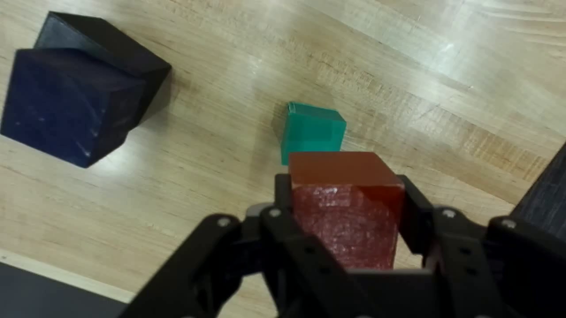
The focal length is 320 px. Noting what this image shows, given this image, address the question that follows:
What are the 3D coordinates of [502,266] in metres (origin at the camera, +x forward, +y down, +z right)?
(0.114, 0.038, 0.077)

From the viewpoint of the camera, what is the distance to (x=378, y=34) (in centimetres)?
27.5

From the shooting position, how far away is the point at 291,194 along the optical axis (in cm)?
14.1

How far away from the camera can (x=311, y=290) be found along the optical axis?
0.260 feet

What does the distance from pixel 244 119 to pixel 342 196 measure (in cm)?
17.0

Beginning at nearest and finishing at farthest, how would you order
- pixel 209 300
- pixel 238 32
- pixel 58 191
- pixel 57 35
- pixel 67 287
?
1. pixel 209 300
2. pixel 57 35
3. pixel 238 32
4. pixel 58 191
5. pixel 67 287

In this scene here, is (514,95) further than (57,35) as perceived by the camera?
Yes

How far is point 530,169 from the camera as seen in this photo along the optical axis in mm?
321

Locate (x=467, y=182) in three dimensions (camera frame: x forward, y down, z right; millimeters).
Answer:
(325, 23, 184)

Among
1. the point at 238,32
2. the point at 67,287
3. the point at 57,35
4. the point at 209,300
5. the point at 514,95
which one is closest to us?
the point at 209,300

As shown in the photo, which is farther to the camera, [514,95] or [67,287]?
[67,287]

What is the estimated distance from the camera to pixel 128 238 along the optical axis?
0.33 meters

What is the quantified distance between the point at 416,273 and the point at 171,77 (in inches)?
9.97

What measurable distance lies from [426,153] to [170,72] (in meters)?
0.25

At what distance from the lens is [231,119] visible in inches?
11.62

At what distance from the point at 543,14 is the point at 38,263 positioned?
53.1 cm

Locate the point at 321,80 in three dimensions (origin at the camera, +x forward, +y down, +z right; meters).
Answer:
(0.286, -0.070, 0.033)

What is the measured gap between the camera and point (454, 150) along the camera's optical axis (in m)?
0.31

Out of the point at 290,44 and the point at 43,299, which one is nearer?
the point at 290,44

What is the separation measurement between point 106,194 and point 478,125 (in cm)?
36.2

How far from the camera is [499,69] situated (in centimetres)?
28.7

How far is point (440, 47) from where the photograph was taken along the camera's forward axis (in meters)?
0.28

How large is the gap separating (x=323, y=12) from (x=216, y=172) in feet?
0.56
